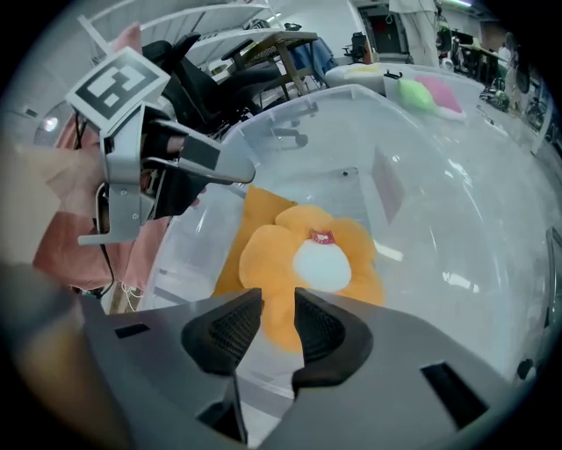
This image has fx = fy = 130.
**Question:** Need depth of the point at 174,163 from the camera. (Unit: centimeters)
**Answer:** 9.0 centimeters.

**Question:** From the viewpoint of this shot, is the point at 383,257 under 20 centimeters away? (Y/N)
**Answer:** N.

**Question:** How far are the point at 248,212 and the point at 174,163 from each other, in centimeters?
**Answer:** 26.3 centimeters.

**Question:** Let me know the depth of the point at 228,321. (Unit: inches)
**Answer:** 2.6 inches.

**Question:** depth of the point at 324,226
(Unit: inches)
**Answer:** 11.5 inches.

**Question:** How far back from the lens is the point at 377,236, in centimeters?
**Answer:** 31.3 centimeters.

